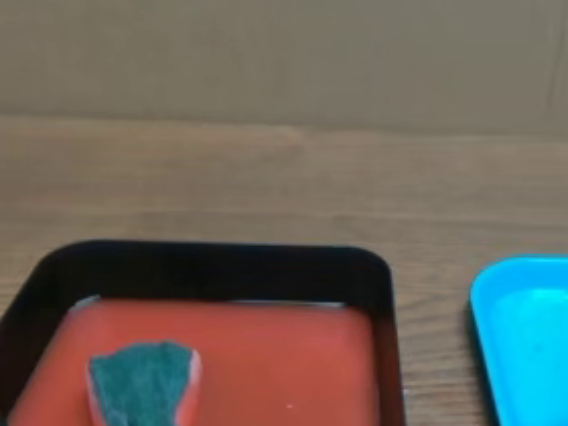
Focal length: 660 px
[INFO] depth reading for the point at (74, 181): 20.8 in
[INFO] distance camera to the point at (360, 347): 13.6 in
[INFO] real distance the point at (17, 394) to the point at (289, 197): 9.6 in
[INFO] true distance the point at (185, 226) to the point at (360, 347): 6.8 in
[INFO] distance from camera to the point at (289, 197): 19.7 in
[INFO] deeper of the point at (351, 280) and the point at (177, 1): the point at (177, 1)
[INFO] the point at (17, 394) camera distance: 12.5 in
[INFO] range the point at (177, 1) to the point at (74, 181): 7.4 in
